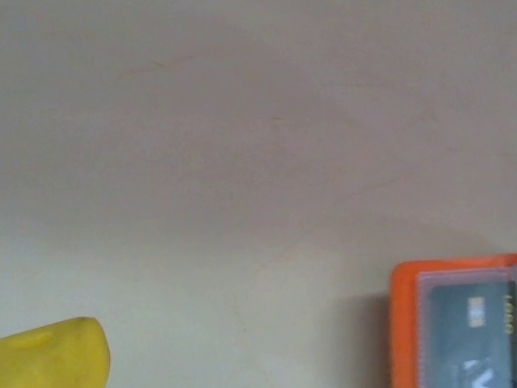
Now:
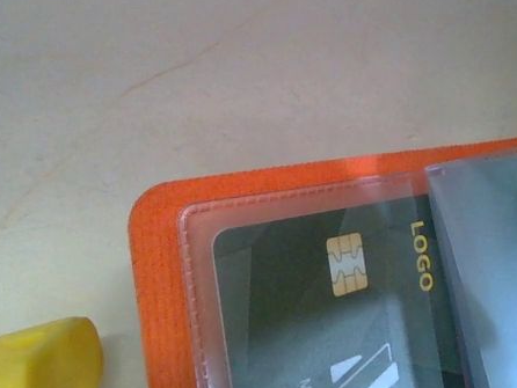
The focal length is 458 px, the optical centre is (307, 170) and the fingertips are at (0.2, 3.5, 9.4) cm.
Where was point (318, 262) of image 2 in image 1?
[465, 308]
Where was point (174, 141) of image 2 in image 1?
[373, 227]
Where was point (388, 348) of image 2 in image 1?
[489, 360]
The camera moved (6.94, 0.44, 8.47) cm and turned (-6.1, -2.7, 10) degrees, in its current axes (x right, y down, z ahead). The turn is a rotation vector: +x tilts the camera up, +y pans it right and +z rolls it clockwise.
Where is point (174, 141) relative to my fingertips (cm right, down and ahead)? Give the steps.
Same point in image 1: (373, 227)
Lens distortion: small
Without the rotation = (373, 227) rotated by (6.1, 2.7, -10) degrees = (399, 164)
Parallax in x = 399 - 174 = 225 px
Pixels from centre = 399 - 307 = 92 px
Depth = (focal length * move right - pixels from centre * move ahead) / parallax = (458 * 6.94 - 92 * 8.47) / 225 = (3178.52 - 779.24) / 225 = 2399.28 / 225 = 10.7 cm
Right of the camera = (x - centre x) * depth / focal length = (174 - 307) * 10.7 / 458 = -3.1 cm
Down from the camera = (y - centre y) * depth / focal length = (141 - 170) * 10.7 / 458 = -0.7 cm
From the fingertips = (right, down, depth) - fingertips = (-3.1, -0.7, 10.7) - (0.2, 3.5, 9.4) = (-3.3, -4.2, 1.3) cm
Between the fingers? no
